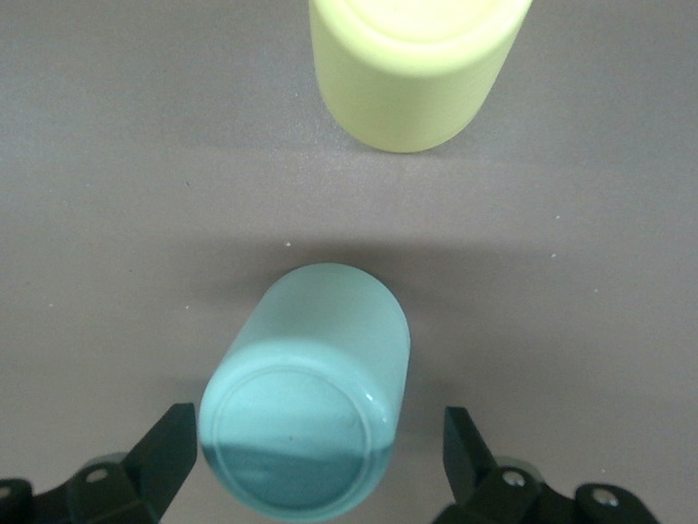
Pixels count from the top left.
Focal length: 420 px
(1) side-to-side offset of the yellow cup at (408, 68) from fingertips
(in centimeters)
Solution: Right by 2.4cm
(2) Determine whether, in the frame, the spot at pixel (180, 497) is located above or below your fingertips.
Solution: Below
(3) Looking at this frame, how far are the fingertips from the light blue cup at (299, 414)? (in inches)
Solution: Around 2.1in
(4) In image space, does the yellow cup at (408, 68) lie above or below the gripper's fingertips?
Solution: Above
